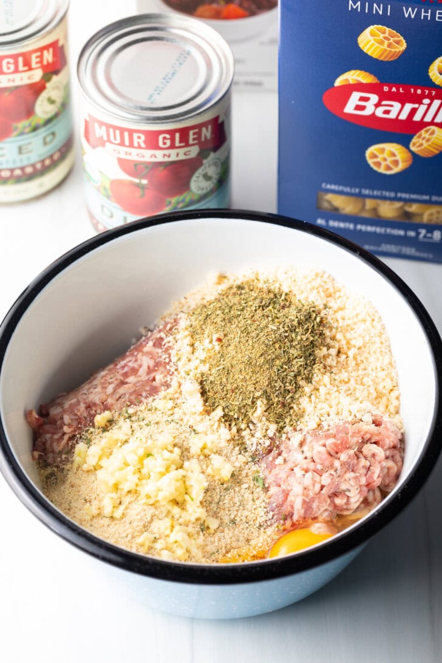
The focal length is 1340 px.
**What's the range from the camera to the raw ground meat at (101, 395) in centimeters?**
61.7

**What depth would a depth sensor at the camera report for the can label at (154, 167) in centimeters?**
66.4

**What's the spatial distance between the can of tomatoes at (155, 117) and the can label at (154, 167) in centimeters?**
2.9

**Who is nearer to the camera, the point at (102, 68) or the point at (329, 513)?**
point at (329, 513)

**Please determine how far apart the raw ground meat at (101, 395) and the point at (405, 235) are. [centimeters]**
19.7

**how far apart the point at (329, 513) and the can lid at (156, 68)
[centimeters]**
24.6

